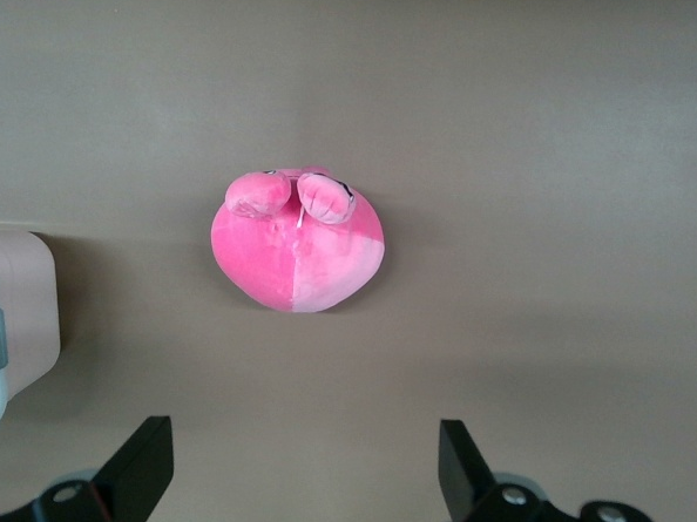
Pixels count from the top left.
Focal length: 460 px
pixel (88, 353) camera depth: 59.9 centimetres.
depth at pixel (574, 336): 58.1 centimetres.
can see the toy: Yes.
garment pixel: Not in the image.
